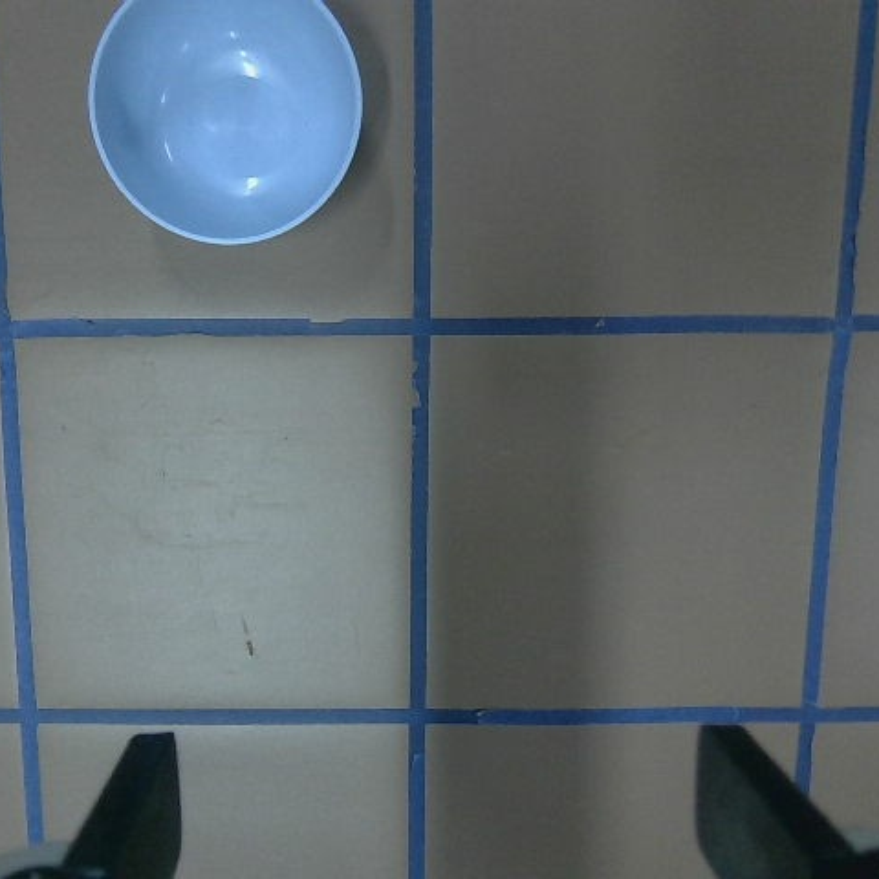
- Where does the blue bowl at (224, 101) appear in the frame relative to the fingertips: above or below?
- above
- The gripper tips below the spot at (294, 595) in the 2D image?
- yes
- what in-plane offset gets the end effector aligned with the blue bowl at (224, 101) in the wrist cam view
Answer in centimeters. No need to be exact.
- 9 cm to the left, then 21 cm up
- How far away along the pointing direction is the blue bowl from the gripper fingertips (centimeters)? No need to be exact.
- 32 cm
